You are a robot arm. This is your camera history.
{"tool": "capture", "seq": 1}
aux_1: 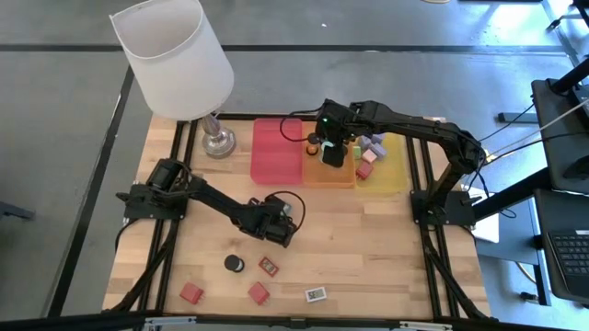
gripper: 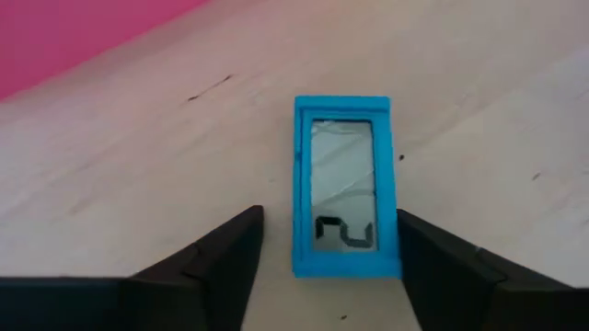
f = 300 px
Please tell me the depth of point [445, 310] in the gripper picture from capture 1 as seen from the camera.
72mm.
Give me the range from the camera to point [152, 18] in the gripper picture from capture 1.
118mm.
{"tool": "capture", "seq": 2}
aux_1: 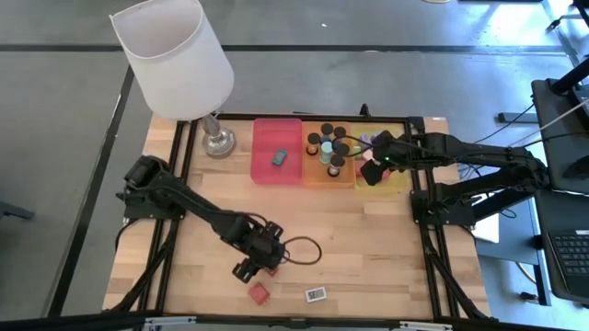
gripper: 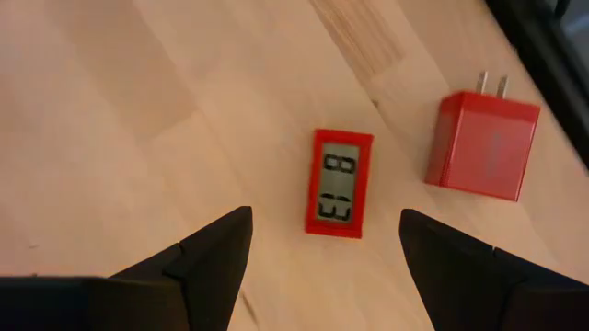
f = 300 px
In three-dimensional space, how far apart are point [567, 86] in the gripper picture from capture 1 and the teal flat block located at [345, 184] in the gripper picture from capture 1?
99mm.
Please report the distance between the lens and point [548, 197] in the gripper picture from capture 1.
104mm.
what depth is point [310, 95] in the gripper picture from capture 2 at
186mm.
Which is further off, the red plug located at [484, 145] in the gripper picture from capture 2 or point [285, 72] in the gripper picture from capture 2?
Point [285, 72] in the gripper picture from capture 2.
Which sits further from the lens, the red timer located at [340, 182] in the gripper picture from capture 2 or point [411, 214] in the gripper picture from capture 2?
The red timer located at [340, 182] in the gripper picture from capture 2.
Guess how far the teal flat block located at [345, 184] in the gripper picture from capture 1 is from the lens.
95mm.
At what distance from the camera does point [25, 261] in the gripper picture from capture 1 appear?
95mm.
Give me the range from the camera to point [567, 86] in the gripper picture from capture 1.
114mm.
